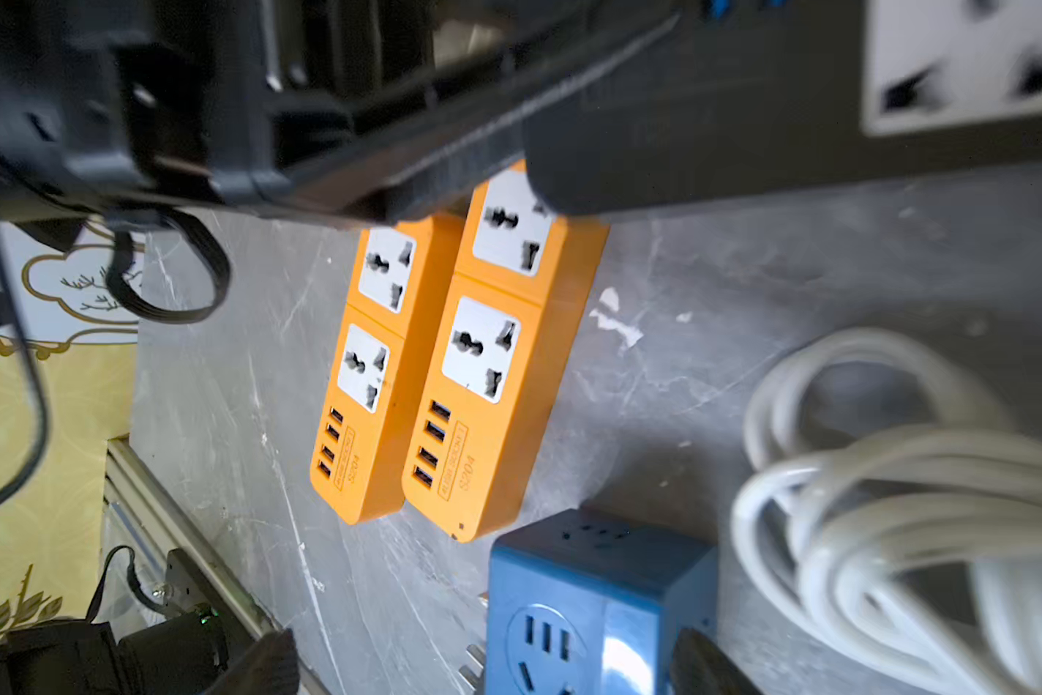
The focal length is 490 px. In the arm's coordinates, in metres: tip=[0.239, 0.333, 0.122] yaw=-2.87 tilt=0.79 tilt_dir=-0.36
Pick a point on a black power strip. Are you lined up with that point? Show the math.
Black power strip: pixel (707, 102)
Spot straight below the gripper: (673, 517)
Error right in the image ≈ 0.036 m
Error up in the image ≈ 0.094 m
Image right, in the arm's axes = (cos(yaw), sin(yaw)) = (cos(-2.87), sin(-2.87)) = (-0.963, -0.268)
Image up, in the arm's axes = (-sin(yaw), cos(yaw)) = (0.268, -0.963)
Move = error right * image right + error up * image up = 0.036 * (-0.963, -0.268) + 0.094 * (0.268, -0.963) = (-0.009, -0.100) m
Goal = tip + move = (0.239, 0.333) + (-0.009, -0.100) = (0.230, 0.233) m
Length of the move = sqrt((-0.009)^2 + (-0.100)^2) = 0.100 m
Lined up (within 0.02 m)? 0.100 >= 0.02, so no
